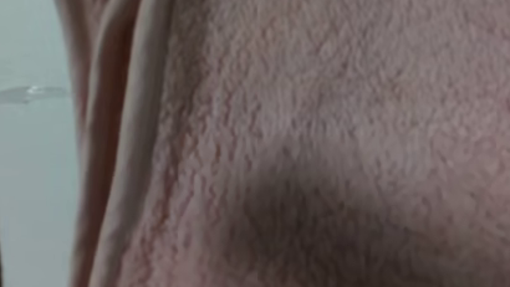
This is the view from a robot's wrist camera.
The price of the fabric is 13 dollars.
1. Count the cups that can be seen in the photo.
There are zero cups in view.
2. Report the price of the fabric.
The fabric costs 13 dollars.
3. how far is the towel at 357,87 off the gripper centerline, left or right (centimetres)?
Around 1.9 cm right.
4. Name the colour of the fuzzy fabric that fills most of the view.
Dusty pink
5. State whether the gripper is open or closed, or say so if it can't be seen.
No gripper is visible, so its state can't be told.
